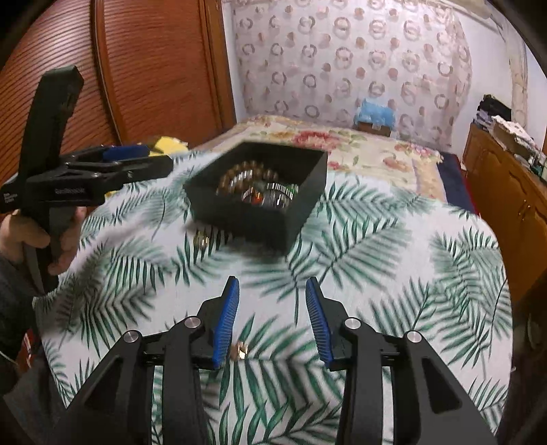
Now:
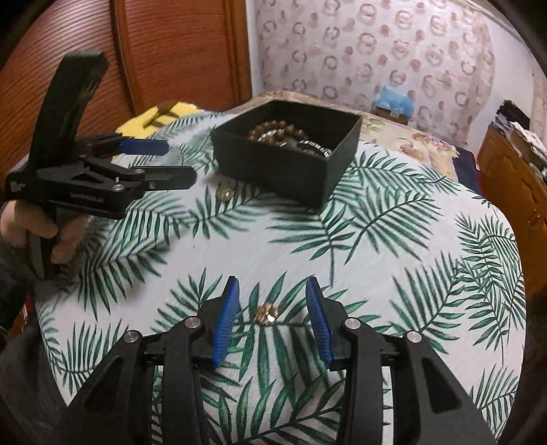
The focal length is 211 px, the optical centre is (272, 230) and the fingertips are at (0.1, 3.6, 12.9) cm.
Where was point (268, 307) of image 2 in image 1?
[240, 345]
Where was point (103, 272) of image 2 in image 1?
[101, 315]
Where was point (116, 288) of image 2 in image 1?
[113, 329]
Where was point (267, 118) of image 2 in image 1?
[238, 160]
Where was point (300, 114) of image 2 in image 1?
[268, 154]
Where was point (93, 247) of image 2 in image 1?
[90, 292]
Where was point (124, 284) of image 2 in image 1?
[120, 326]
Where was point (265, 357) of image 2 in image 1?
[239, 387]
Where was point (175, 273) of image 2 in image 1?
[162, 317]
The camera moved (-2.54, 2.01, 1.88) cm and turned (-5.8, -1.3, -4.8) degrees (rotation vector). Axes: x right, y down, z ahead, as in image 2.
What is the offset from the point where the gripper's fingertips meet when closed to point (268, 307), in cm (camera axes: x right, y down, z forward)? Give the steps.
Match in image 1: (240, 345)
Lens distortion: too large to triangulate
Depth ≈ 13.3 cm
Right of the camera ≈ -0.3 cm
Down from the camera ≈ 5.0 cm
Offset = (right, down, depth) - fingertips = (-0.3, 5.0, 13.3) - (0.1, 3.6, 12.9) = (-0.4, 1.4, 0.4) cm
If I closed now, would that point be between the fingertips? maybe
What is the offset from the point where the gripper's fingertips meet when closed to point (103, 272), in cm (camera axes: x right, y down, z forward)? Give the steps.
Match in image 1: (101, 315)
Lens distortion: too large to triangulate
Depth ≈ 15.7 cm
Right of the camera ≈ -16.8 cm
Down from the camera ≈ 4.1 cm
Offset = (right, down, depth) - fingertips = (-16.8, 4.1, 15.7) - (0.1, 3.6, 12.9) = (-16.9, 0.5, 2.8) cm
If I closed now, would that point be between the fingertips? no
